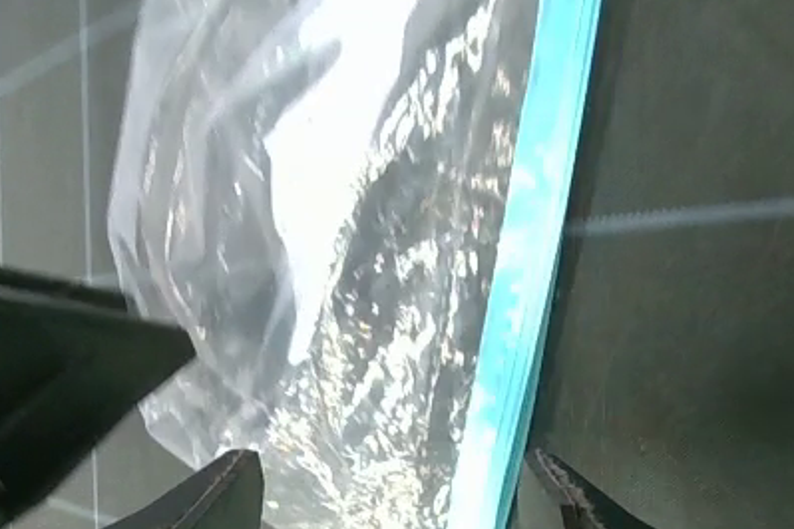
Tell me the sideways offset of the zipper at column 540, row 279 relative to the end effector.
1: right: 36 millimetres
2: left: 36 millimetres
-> 1
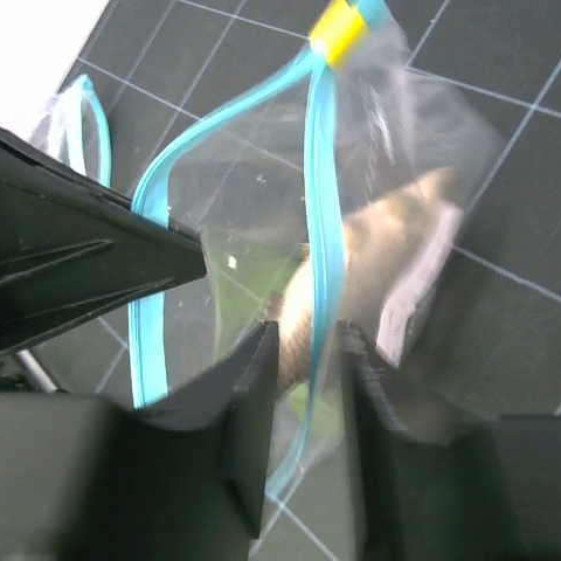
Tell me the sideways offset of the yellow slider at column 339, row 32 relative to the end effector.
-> right: 10 millimetres
